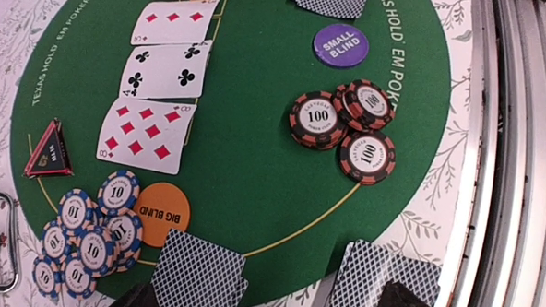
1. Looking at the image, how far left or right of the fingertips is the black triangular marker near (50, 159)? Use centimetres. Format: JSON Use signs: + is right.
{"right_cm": -20.7}
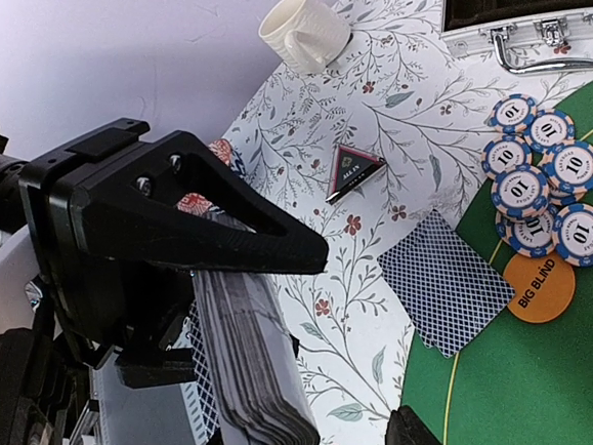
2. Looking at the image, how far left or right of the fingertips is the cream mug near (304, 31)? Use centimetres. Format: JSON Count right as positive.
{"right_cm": -1.3}
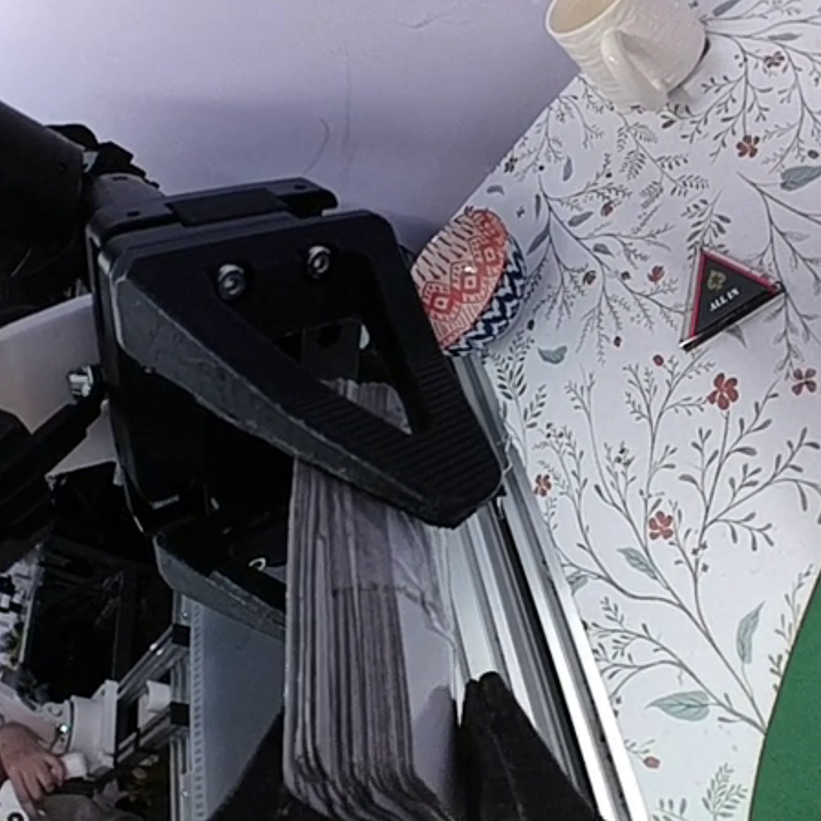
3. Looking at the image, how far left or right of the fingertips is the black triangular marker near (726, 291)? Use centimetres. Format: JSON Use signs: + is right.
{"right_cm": 18.3}
